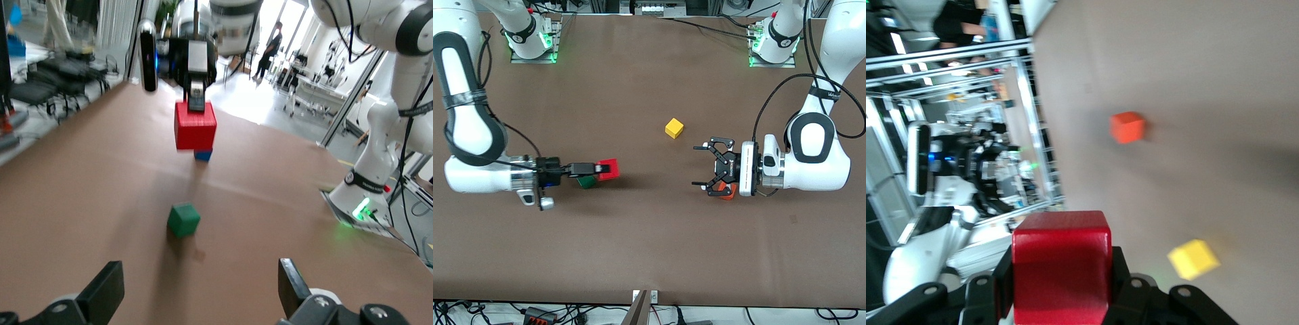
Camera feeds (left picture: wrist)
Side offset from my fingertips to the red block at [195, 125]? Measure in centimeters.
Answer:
left by 1.9
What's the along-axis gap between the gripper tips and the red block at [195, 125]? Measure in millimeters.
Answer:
171
